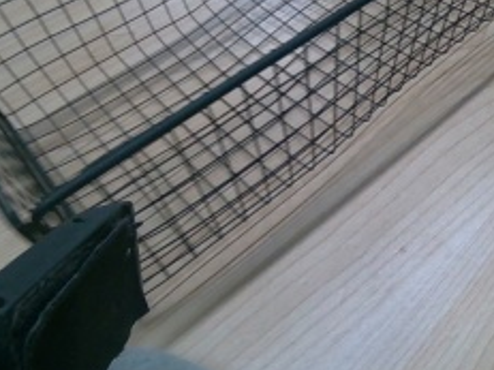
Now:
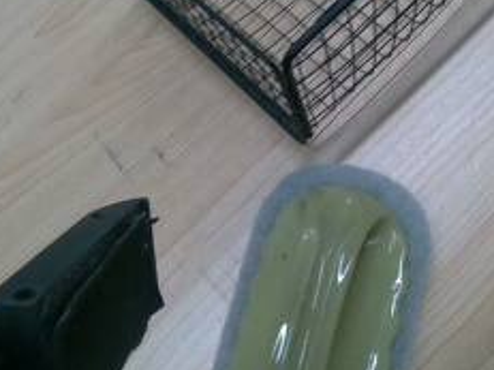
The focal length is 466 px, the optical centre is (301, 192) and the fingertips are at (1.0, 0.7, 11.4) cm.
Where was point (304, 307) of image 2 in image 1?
out of view
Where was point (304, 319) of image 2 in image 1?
out of view
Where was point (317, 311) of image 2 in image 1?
out of view
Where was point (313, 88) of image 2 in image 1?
[156, 250]
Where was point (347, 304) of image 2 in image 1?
out of view
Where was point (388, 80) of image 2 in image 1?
[246, 246]
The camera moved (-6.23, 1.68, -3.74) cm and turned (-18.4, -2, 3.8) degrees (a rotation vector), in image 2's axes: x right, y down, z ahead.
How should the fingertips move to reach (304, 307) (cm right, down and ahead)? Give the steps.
Match in image 1: out of view, so can't triangulate
Estimated depth ≈ 18.8 cm
Right of the camera = (x - centre x) * depth / focal length = (304 - 301) * 18.8 / 466 = 0.1 cm
Down from the camera = (y - centre y) * depth / focal length = (307 - 192) * 18.8 / 466 = 4.6 cm
From the fingertips = (right, down, depth) - fingertips = (0.1, 4.6, 18.8) - (1.0, 0.7, 11.4) = (-0.9, 3.9, 7.4) cm
Between the fingers? no
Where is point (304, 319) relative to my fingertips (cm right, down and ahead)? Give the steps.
Match in image 1: out of view, so can't triangulate
Estimated depth ≈ 18.7 cm
Right of the camera = (x - centre x) * depth / focal length = (304 - 301) * 18.7 / 466 = 0.1 cm
Down from the camera = (y - centre y) * depth / focal length = (319 - 192) * 18.7 / 466 = 5.1 cm
From the fingertips = (right, down, depth) - fingertips = (0.1, 5.1, 18.7) - (1.0, 0.7, 11.4) = (-0.9, 4.4, 7.3) cm
Between the fingers? no
